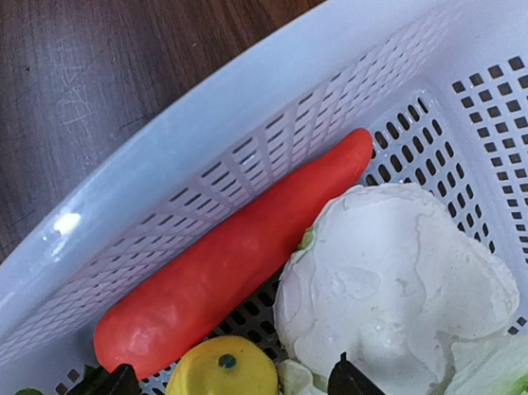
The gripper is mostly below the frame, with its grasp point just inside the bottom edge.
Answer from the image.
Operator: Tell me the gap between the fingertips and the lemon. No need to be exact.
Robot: Roughly 26 mm.
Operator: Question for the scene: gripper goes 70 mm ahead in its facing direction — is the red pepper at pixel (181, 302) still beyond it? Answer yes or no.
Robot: No.
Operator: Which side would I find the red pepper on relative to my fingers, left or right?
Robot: Left, that's it.
